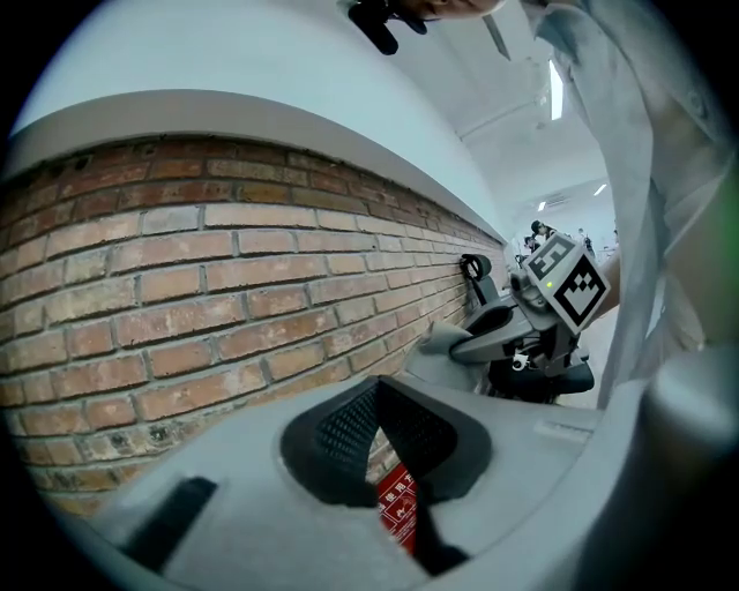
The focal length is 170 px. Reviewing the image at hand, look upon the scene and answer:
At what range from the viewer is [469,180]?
117.0 centimetres

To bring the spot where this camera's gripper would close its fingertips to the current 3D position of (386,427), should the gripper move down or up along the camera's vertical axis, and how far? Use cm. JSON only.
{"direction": "down", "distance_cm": 3.3}

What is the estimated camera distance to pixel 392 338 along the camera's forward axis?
48.7cm

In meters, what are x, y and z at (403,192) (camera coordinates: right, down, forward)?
(0.133, -0.432, 0.673)

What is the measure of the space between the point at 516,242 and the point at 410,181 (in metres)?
3.620

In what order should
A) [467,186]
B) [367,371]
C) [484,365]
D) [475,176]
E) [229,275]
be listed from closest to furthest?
[484,365] < [229,275] < [367,371] < [467,186] < [475,176]

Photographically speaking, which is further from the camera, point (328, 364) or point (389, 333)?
point (389, 333)

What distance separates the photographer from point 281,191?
333 mm

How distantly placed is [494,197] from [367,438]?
154.44 inches

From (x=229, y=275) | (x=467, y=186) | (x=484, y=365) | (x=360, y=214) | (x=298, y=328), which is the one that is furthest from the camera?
(x=467, y=186)

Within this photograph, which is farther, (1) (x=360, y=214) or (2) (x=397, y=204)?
(2) (x=397, y=204)

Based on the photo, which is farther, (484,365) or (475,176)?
(475,176)

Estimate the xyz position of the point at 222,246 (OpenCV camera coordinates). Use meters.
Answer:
(-0.266, -0.084, 0.248)

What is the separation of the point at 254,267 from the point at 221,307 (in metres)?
0.093

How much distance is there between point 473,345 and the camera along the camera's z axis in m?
0.182

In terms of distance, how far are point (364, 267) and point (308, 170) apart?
30.1 centimetres

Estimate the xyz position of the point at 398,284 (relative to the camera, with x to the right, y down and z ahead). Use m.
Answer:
(0.085, -0.029, 0.546)

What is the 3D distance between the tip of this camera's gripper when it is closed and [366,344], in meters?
0.325

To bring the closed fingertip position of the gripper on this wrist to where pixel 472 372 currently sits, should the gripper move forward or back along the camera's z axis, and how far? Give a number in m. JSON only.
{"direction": "forward", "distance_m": 0.078}

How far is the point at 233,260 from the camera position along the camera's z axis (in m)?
0.260

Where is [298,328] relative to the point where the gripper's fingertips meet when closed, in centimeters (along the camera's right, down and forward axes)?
(-15.2, 1.5, 21.2)

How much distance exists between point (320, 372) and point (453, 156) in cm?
150.3

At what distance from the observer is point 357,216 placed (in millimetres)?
475

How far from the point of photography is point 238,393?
0.228 m

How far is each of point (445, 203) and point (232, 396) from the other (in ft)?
3.500

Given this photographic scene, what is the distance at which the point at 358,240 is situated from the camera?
46.4cm

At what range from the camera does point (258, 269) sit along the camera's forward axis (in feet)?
0.944
